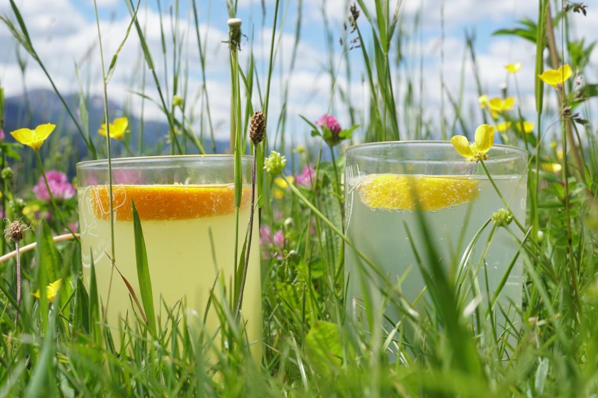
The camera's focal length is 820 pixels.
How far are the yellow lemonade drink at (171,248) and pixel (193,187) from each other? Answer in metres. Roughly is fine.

0.03 metres

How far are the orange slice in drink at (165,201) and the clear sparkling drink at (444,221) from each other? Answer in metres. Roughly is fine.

0.12 metres

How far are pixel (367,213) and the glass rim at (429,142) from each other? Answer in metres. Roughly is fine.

0.04 metres

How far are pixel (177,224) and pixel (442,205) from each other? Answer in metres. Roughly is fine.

0.12 metres

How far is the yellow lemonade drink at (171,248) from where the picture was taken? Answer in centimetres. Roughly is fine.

36 centimetres

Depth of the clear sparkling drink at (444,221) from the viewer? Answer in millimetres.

366 millimetres

